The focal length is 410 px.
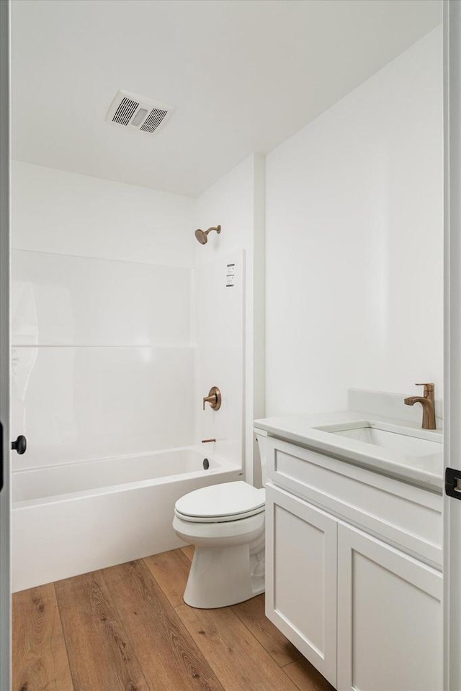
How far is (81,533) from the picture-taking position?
227cm

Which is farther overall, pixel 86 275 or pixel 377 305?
pixel 86 275

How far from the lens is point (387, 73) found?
1811 millimetres

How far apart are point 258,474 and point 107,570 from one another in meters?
1.04

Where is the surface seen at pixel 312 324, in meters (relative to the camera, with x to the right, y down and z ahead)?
(0.46, -0.12, 2.28)

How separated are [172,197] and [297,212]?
134 centimetres

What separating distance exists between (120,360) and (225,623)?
6.15 feet

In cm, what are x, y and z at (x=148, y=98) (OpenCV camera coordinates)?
(-41, -125, 206)

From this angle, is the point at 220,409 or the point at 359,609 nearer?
the point at 359,609

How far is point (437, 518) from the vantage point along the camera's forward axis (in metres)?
0.99

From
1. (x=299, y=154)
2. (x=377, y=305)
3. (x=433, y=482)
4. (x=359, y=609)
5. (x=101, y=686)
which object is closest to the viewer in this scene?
(x=433, y=482)

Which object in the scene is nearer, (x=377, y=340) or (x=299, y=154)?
(x=377, y=340)

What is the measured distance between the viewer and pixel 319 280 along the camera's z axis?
87.4 inches

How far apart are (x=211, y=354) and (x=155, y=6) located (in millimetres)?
2107

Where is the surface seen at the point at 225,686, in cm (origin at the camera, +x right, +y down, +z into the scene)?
(-2, 122, 146)

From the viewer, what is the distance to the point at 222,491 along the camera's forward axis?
7.13 ft

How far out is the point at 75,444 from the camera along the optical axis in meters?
2.89

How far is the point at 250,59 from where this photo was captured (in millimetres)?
1805

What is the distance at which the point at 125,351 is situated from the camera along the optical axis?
3104 mm

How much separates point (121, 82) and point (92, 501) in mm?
2187

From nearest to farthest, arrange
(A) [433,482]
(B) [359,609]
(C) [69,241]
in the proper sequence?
(A) [433,482], (B) [359,609], (C) [69,241]

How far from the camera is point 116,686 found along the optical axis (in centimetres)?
147

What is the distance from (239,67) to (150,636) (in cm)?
254
